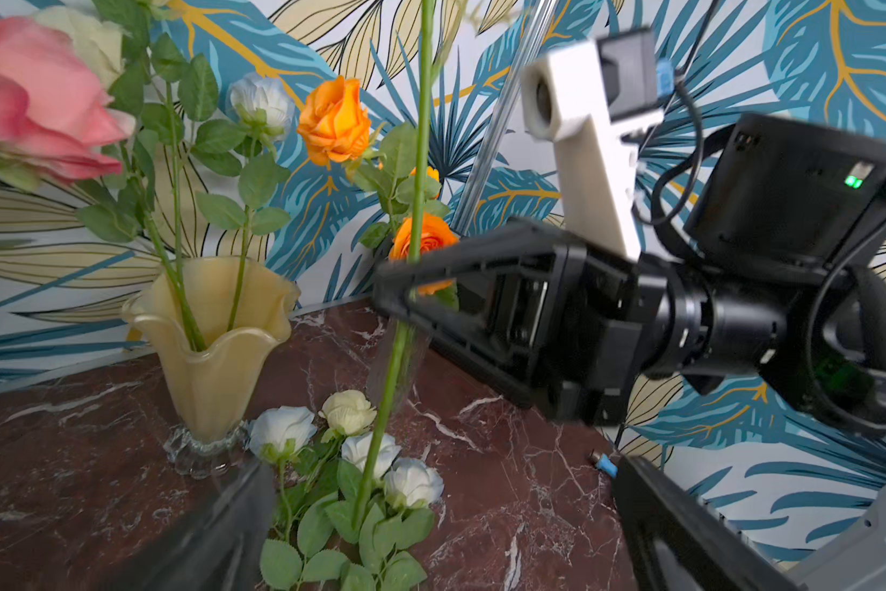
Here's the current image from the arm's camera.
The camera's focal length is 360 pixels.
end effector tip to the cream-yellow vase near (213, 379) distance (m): 0.34
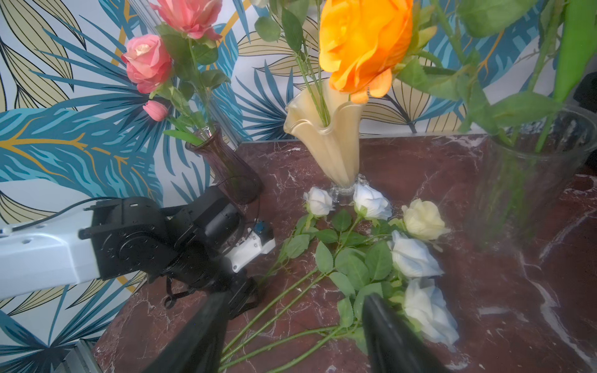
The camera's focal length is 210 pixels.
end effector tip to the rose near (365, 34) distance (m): 0.14
